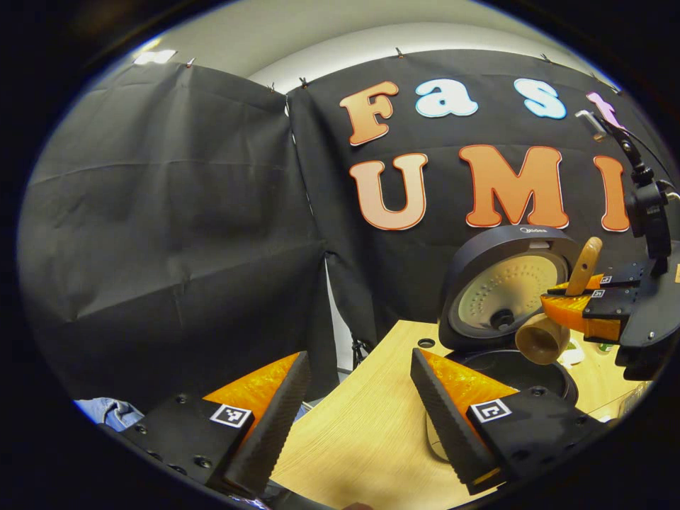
Operator: What depth would a depth sensor at the camera report for the spot at pixel (363, 169) in centimetres? Format: JSON
Robot: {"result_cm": 86}
Operator: What is the distance between the camera and the spot at pixel (306, 156) in centimetres? Format: JSON
Robot: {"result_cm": 99}
Operator: State how much farther from the camera the spot at pixel (350, 360) is than the spot at pixel (479, 105). In centimetres, please. Format: JSON
Robot: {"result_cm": 74}
Operator: In this image, which is closer: the spot at pixel (528, 188) or the spot at pixel (336, 287)? Format: JSON
Robot: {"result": "spot at pixel (528, 188)"}
